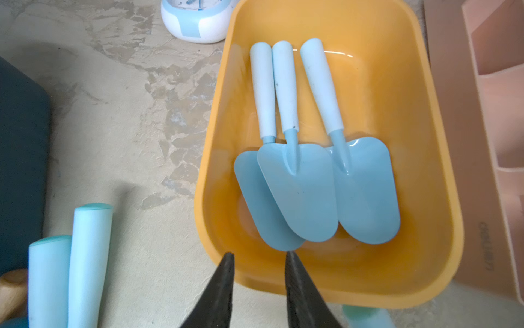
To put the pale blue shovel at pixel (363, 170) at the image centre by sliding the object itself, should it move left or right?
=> Left
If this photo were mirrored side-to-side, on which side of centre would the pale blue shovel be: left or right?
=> Left
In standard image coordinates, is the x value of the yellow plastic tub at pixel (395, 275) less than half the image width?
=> No
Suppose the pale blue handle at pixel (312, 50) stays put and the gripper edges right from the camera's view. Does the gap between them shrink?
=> Yes
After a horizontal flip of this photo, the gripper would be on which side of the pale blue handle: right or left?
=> Right
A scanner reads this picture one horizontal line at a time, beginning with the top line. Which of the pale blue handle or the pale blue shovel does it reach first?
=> The pale blue handle
